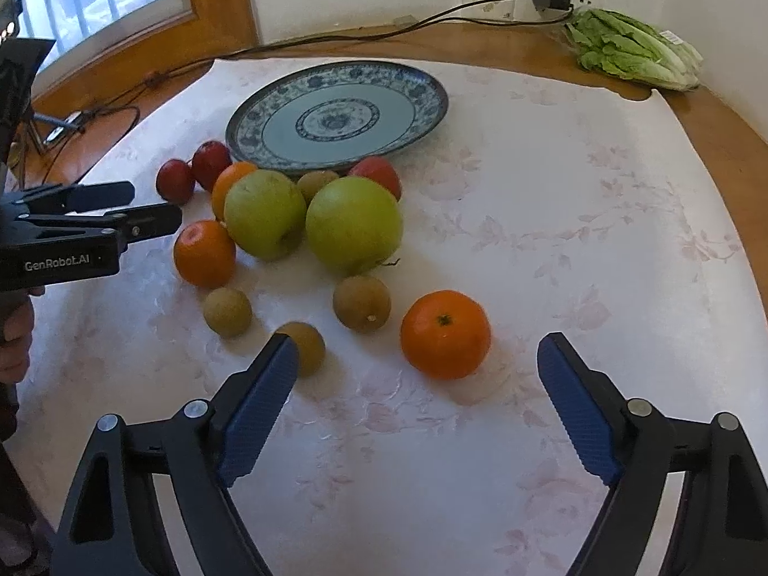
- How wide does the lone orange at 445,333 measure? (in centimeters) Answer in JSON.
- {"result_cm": 3.6}
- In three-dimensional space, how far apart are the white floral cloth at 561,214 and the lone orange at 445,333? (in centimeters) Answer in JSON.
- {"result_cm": 11.6}
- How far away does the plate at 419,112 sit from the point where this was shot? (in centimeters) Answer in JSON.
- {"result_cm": 25.9}
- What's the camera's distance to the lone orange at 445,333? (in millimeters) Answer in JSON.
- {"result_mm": 124}
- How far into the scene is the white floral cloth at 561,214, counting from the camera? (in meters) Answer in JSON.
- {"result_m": 0.196}
